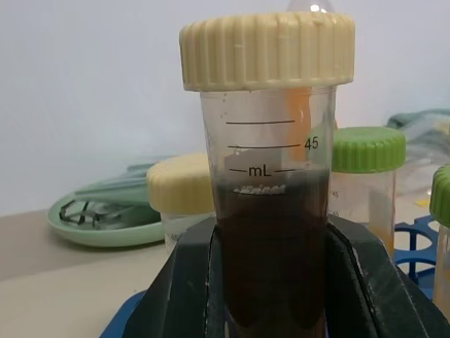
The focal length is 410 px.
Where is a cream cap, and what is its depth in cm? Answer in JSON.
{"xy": [281, 48], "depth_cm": 6.8}
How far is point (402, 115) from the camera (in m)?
0.591
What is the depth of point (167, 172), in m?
0.143
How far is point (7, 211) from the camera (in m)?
0.497
